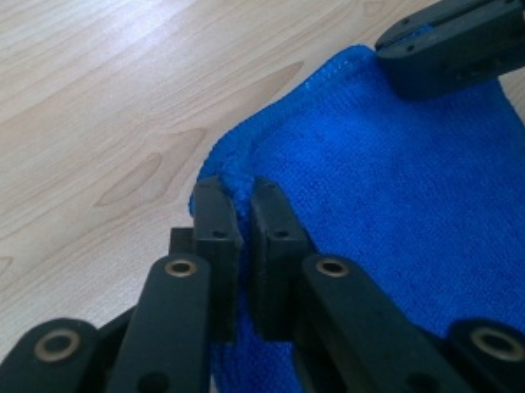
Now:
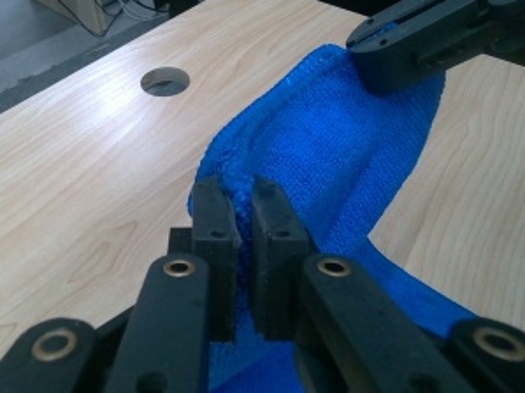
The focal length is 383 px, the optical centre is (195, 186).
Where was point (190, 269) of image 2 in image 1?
on the gripper
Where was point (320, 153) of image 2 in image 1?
moved
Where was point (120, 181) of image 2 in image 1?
[180, 68]
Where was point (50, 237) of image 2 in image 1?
[71, 134]
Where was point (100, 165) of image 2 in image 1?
[152, 42]
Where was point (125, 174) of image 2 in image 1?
[188, 59]
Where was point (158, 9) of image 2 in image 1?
out of view
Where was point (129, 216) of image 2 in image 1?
[192, 120]
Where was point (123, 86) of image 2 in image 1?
out of view
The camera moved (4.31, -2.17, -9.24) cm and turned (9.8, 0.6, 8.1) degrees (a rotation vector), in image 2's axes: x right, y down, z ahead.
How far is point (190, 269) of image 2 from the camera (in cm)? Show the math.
In image 1: it moves with the camera, so can't triangulate
Depth by eye ~ 6.8 cm
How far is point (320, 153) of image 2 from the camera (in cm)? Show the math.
In image 1: it moved, so can't triangulate
Depth by eye ~ 12.2 cm
